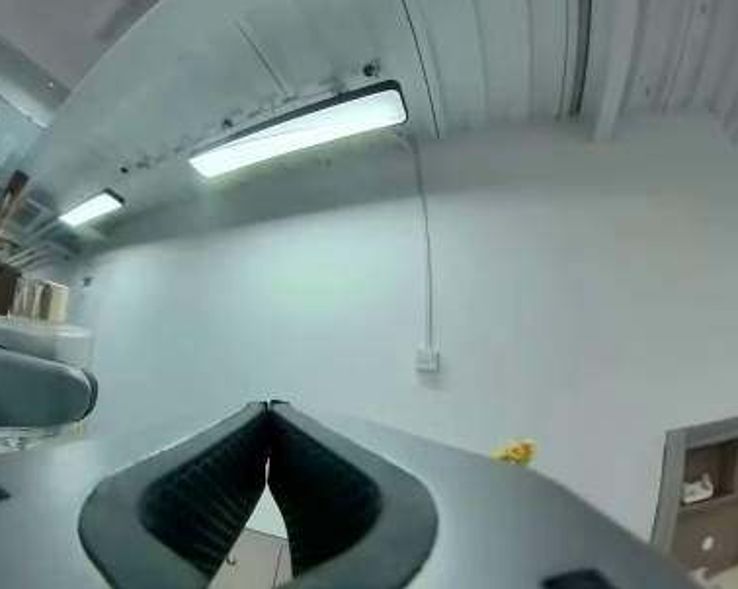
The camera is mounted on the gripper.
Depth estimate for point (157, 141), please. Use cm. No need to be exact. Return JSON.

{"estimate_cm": 143}

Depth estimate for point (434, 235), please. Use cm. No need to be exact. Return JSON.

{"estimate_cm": 146}

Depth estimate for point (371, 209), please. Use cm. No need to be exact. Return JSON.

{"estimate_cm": 161}

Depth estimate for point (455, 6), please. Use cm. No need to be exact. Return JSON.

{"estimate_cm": 91}

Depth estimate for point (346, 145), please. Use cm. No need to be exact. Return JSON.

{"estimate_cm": 170}

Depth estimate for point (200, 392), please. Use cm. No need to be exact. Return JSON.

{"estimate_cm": 147}

